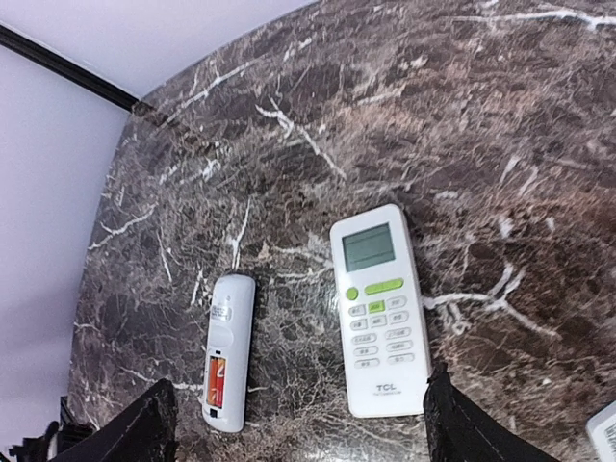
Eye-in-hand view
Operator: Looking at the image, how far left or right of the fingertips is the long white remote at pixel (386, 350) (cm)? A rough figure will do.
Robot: Right 5 cm.
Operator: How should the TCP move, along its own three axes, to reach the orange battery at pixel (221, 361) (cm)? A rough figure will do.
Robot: Left 7 cm / down 13 cm / forward 13 cm.
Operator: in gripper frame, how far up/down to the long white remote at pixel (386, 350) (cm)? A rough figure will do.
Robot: Down 6 cm.
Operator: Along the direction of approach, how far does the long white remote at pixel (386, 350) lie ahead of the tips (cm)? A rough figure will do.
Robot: Approximately 8 cm.
